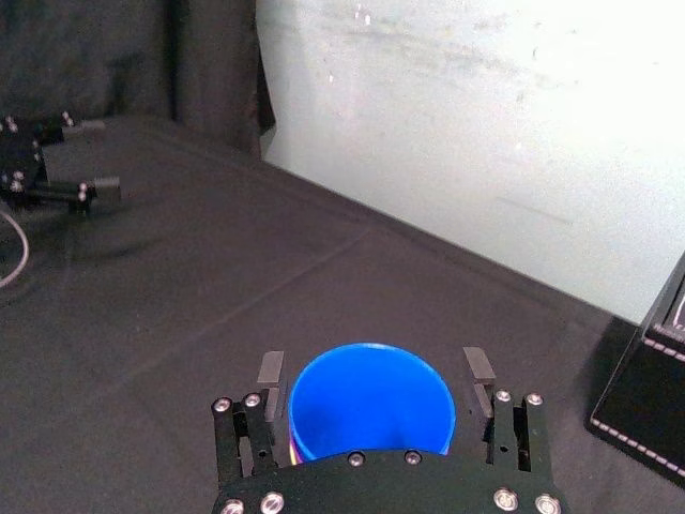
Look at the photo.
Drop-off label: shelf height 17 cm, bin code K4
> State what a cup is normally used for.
Holding drinks
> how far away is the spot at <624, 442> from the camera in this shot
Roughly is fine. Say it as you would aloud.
twenty-six centimetres
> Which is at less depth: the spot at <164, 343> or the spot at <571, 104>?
the spot at <164, 343>
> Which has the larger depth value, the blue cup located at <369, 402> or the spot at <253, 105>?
the spot at <253, 105>
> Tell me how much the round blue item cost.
Can't tell from the photo
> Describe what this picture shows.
A black robotic gripper is positioned around a blue cup on a dark cloth surface, with another gripper at the left, a black box-like object at the right and a pale wall behind.
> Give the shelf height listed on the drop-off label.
The listed shelf height is 17 cm.
